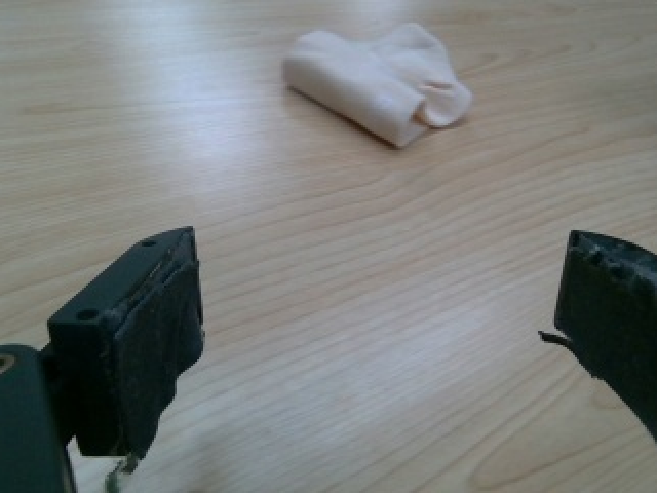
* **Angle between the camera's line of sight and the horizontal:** 49 deg
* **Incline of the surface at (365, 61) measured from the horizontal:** 6 deg
